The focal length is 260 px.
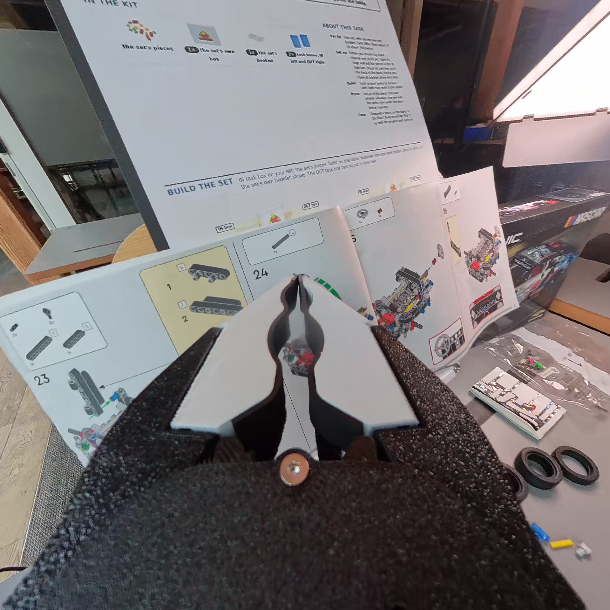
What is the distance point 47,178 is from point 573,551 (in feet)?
12.440

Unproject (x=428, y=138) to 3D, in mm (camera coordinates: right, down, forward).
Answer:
(133, -179, 275)

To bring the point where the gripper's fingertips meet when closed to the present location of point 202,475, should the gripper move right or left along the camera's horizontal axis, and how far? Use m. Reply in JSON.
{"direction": "left", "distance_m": 0.020}

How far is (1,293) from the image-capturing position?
7.709 feet

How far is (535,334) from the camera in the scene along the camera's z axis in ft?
1.698

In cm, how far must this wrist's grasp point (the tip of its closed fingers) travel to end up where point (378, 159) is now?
16.8

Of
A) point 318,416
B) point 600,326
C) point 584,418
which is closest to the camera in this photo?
point 318,416

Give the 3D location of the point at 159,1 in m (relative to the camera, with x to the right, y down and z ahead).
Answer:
(-0.095, -0.198, 0.167)

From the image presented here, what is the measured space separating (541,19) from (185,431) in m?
5.291

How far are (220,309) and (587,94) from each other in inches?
22.28

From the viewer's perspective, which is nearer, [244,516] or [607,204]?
[244,516]

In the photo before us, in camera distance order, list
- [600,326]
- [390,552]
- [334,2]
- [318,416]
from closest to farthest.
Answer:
[390,552] → [318,416] → [334,2] → [600,326]

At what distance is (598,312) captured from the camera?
525 millimetres

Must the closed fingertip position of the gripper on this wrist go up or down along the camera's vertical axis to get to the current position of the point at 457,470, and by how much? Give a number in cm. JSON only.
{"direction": "down", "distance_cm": 5.0}

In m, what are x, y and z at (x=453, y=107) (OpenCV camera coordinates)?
(1.966, -2.623, 3.395)

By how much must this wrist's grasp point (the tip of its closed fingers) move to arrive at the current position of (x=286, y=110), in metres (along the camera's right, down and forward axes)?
(-0.014, -0.139, 0.050)

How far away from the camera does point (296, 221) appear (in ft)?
0.579

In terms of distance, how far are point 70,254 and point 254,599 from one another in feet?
5.245

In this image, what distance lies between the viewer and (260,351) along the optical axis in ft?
0.279

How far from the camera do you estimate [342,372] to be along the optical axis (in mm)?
78

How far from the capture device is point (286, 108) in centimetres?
20.3

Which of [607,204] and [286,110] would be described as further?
[607,204]

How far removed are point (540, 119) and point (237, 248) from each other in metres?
0.543

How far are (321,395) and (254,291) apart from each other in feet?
0.399

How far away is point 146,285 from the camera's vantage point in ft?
0.510

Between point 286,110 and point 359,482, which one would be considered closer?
point 359,482

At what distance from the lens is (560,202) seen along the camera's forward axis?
413 mm
